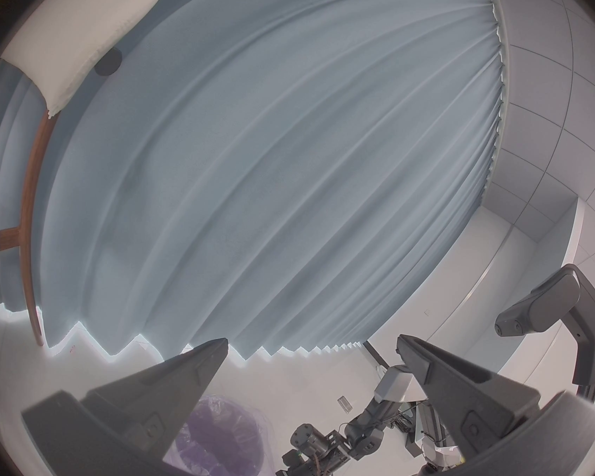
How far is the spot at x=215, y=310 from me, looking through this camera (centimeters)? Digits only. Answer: 57.9
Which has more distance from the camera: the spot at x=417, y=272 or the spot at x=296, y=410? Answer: spot at x=417, y=272
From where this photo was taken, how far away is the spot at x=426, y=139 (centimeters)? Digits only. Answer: 57.8
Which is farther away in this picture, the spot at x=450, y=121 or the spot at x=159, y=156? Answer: spot at x=450, y=121
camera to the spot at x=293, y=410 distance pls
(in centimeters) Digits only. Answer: 64.3
